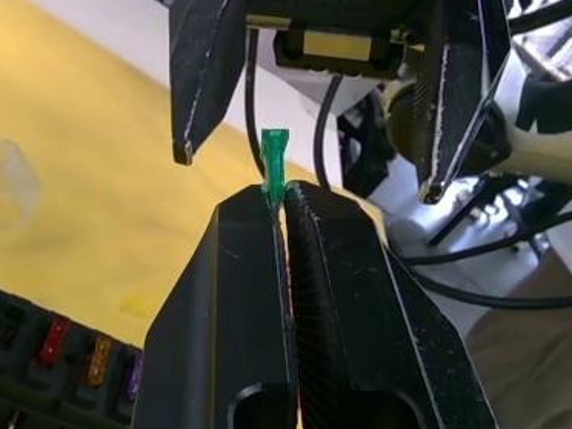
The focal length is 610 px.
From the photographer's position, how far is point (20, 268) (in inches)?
10.11

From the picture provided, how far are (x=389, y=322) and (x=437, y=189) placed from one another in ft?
0.19

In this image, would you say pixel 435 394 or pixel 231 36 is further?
pixel 231 36

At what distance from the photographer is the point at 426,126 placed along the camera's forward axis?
0.417 ft

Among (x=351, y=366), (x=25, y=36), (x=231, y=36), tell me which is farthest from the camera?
(x=25, y=36)

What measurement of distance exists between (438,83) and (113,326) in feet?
0.63

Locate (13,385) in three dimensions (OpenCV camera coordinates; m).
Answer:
(-0.086, 0.054, 0.189)

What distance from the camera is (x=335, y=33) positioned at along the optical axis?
0.17 metres

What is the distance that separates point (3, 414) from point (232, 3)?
14.9cm

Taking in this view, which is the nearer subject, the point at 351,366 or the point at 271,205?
the point at 351,366

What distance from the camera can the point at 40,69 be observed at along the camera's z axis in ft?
1.25

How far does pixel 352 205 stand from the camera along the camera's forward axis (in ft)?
0.28

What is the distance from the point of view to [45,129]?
0.34 meters

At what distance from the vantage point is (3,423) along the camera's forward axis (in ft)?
0.64

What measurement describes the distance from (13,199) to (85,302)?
0.193 feet

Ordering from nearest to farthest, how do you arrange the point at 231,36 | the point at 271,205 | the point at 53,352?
the point at 271,205
the point at 231,36
the point at 53,352

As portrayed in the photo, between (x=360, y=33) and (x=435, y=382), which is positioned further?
(x=360, y=33)

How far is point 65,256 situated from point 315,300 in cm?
23.3

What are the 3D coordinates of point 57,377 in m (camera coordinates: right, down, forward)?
(-0.075, 0.054, 0.199)

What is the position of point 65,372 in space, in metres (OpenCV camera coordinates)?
(-0.074, 0.053, 0.202)

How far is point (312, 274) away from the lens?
7.4 cm

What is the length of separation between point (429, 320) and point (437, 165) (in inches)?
2.22

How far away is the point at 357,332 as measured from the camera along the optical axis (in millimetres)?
65
